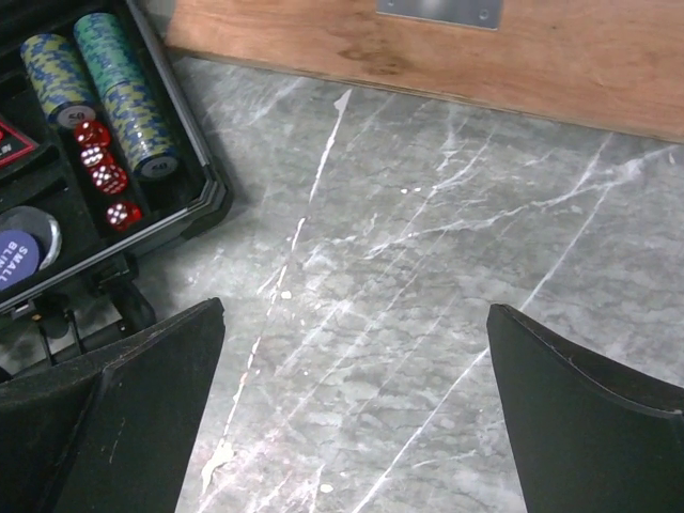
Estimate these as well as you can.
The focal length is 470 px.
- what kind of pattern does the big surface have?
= it's a grey marble look with white veins running through it.
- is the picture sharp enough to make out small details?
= yeah, it's fairly clear and evenly lit, so small details show up fine.
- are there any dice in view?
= yes, red ones
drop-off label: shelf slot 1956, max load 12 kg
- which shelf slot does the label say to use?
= the label says shelf slot 1956.
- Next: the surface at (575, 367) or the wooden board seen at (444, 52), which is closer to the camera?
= surface at (575, 367)
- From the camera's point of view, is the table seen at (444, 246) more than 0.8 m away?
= Nope.
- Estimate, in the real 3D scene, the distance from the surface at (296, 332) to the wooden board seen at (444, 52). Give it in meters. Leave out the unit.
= 0.250
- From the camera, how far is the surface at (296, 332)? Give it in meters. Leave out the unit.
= 0.355
